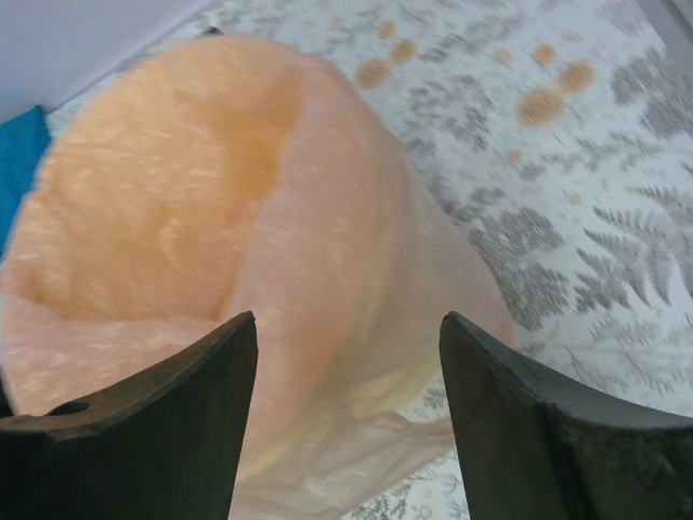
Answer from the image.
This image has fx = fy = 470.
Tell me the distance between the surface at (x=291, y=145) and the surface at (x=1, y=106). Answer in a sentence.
The actual distance between the surface at (x=291, y=145) and the surface at (x=1, y=106) is close to 75.7 centimeters.
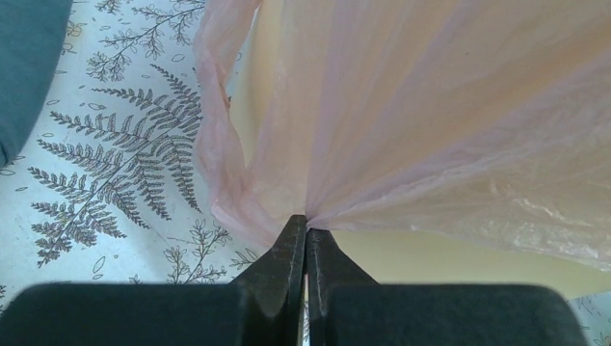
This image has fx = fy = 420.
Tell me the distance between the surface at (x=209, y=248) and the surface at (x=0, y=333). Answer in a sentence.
The actual distance between the surface at (x=209, y=248) and the surface at (x=0, y=333) is close to 21.1 centimeters.
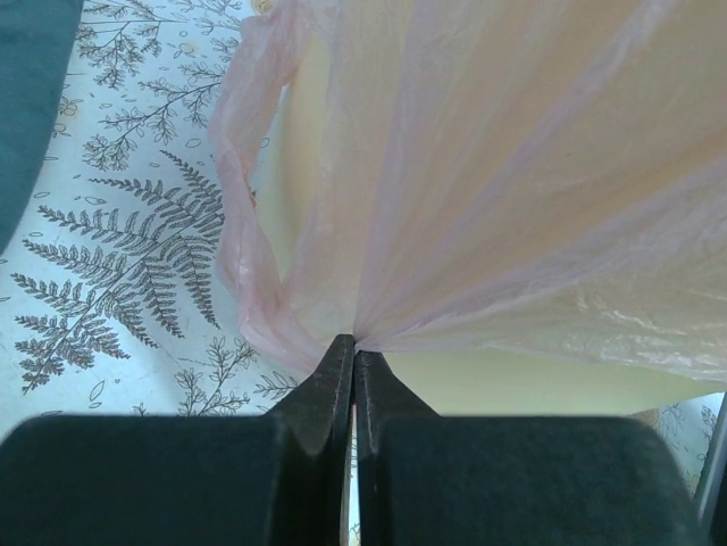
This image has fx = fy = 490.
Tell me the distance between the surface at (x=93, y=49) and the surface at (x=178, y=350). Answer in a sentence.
The actual distance between the surface at (x=93, y=49) and the surface at (x=178, y=350) is close to 19.6 centimeters.
